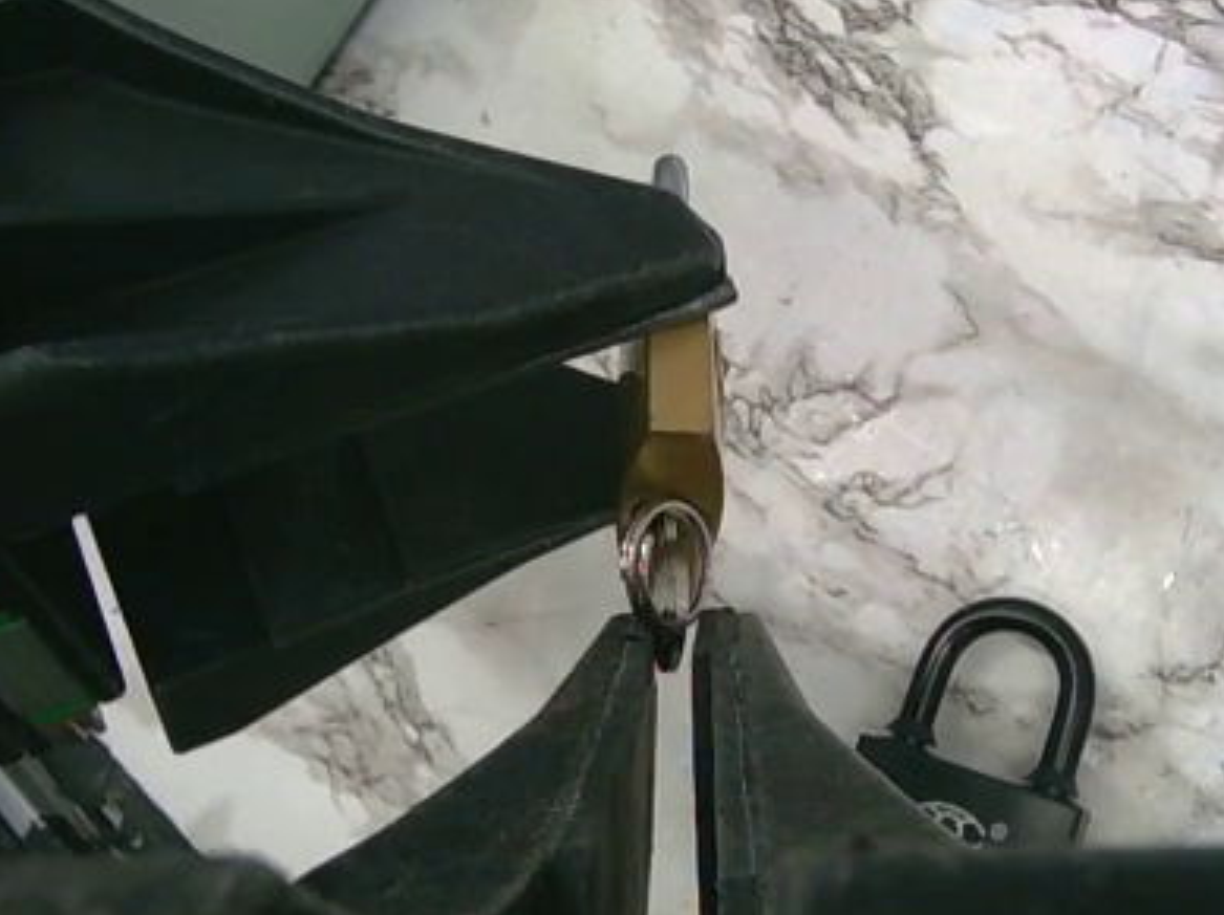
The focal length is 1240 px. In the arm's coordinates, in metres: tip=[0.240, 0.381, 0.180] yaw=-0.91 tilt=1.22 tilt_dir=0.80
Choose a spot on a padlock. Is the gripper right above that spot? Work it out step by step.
Padlock: pixel (995, 815)
Where the gripper would land: (688, 642)
Gap right in the picture ≈ 0.010 m
Gap up in the picture ≈ -0.014 m
Picture right, in the arm's axes = (cos(yaw), sin(yaw)) = (cos(-0.91), sin(-0.91)) = (0.614, -0.790)
Picture up, in the arm's axes = (-sin(yaw), cos(yaw)) = (0.790, 0.614)
Move = gap right × picture right + gap up × picture up = 0.010 × (0.614, -0.790) + (-0.014) × (0.790, 0.614) = (-0.005, -0.016) m
Goal = tip + move = (0.240, 0.381) + (-0.005, -0.016) = (0.235, 0.365) m
Distance to move = √((-0.005)² + (-0.016)²) = 0.017 m
Lined up (within 0.02 m)? 0.017 < 0.02, so yes
